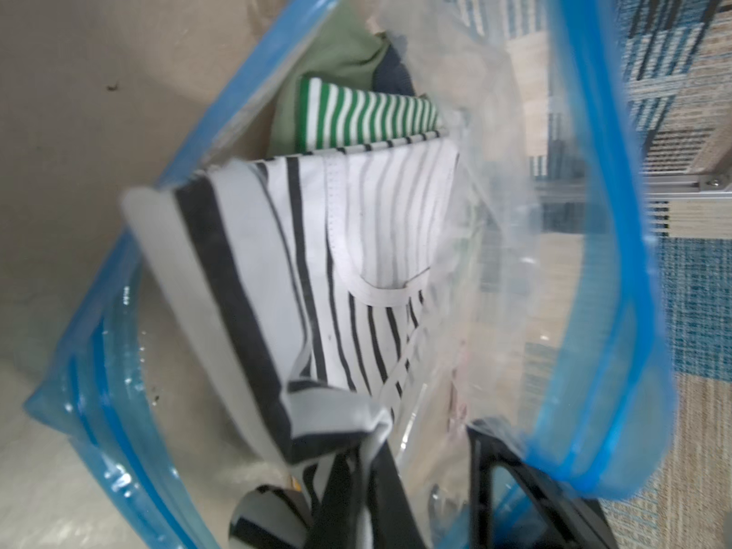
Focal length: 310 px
> Determine whether the point at (29, 190) is located at a distance greater than 20 cm from the camera. (yes/no)
no
> which of the point at (93, 458) and the green-striped garment at (368, 115) does the camera see from farther away
Farther: the green-striped garment at (368, 115)
> how far away is the point at (436, 188) from the camera in this shot
Depth: 22.8 cm.
> Let me know whether the point at (58, 437) is farther from the camera than 4 cm. (yes/no)
yes
> Depth to the cloth at (358, 267), please.
17.5 cm, roughly.
> Which has the larger depth value, the point at (164, 33) or the point at (354, 343)?
The point at (354, 343) is the more distant one.
> What's the range from the camera to the point at (636, 514)?
49.6 cm from the camera.
> How distant is the point at (636, 514) from the green-striped garment at (368, 115)?
~69.7 cm
